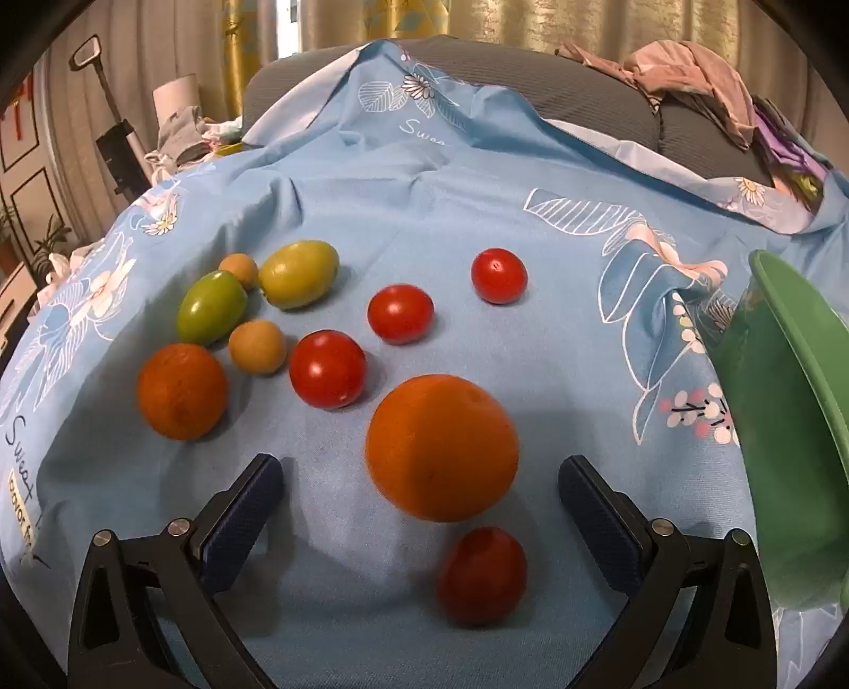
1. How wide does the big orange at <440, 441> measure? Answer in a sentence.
I'd estimate 1.6 inches.
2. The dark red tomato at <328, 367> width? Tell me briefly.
Approximately 1.2 inches.
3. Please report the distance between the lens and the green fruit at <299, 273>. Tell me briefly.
Estimated at 6.0 inches.
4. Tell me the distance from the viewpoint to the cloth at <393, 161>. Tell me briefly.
Around 9.7 inches.
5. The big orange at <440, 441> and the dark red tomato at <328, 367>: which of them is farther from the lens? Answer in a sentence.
That's the dark red tomato.
